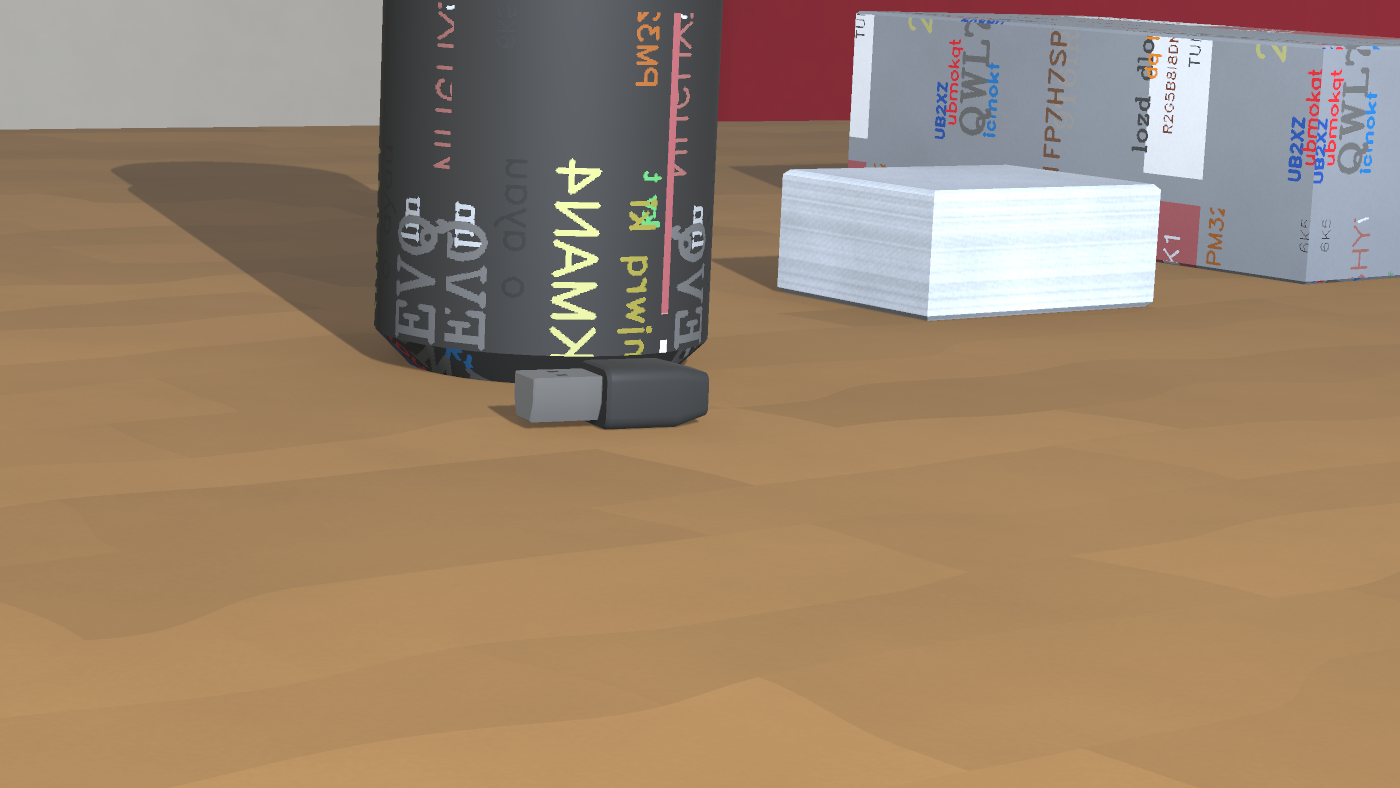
What's the range from the camera to the plug at x=614, y=393? Round it.
Answer:
It's 46cm away.
Is the block at x=967, y=240 less than 99cm out from the lens? Write 1 for yes and 0 for no.
Answer:
1
Say the depth of the box at x=1161, y=111. Round it.
Answer:
Its depth is about 74cm.
Estimate the true distance between the plug at x=614, y=393 and the block at x=967, y=240. Round it.
Answer:
Around 17cm, point to point.
Would you say pixel x=862, y=102 lies more than 100cm from where the camera is? Write 1 for yes and 0 for no.
Answer:
0
